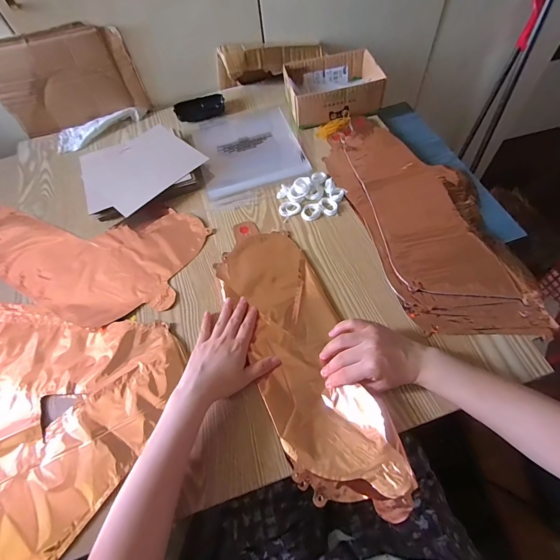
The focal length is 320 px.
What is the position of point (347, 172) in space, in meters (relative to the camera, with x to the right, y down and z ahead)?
(0.125, -0.200, 0.603)

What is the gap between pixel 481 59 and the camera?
1002mm

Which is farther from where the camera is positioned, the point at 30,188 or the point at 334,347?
the point at 30,188

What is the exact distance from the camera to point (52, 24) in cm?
60.6

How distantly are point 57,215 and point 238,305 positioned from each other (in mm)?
430

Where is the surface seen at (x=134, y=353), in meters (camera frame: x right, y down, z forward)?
(-0.209, 0.105, 0.465)

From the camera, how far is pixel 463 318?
45.5cm

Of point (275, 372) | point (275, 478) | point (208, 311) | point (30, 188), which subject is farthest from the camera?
point (30, 188)

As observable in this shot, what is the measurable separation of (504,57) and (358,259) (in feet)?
3.12

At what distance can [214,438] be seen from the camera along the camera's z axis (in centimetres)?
40.9

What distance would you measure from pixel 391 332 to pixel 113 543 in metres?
0.36

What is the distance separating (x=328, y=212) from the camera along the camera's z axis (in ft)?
1.85

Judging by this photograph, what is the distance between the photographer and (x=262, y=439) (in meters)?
0.40

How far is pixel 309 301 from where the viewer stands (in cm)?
48.3

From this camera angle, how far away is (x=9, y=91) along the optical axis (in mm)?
662

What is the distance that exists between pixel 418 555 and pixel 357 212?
504mm

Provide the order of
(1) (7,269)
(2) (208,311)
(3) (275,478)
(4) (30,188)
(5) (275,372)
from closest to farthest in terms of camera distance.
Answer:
(3) (275,478), (5) (275,372), (2) (208,311), (1) (7,269), (4) (30,188)

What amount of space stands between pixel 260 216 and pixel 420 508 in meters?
0.51

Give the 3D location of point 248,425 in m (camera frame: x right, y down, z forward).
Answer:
(-0.040, 0.184, 0.409)

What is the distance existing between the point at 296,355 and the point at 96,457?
281 millimetres

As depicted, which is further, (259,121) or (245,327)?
(259,121)

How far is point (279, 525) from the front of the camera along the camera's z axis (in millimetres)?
440
